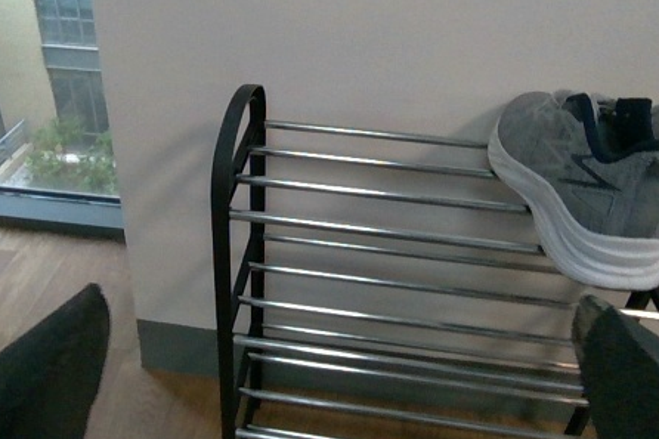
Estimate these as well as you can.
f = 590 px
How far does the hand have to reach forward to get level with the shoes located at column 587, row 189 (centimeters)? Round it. 26 centimeters or so.
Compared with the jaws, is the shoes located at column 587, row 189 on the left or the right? Looks like right.
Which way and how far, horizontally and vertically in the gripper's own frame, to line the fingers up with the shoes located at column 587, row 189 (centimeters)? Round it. Move the gripper 20 centimeters to the right and 13 centimeters down.
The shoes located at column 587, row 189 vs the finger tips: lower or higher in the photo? In the photo, the shoes located at column 587, row 189 appears higher than the finger tips.
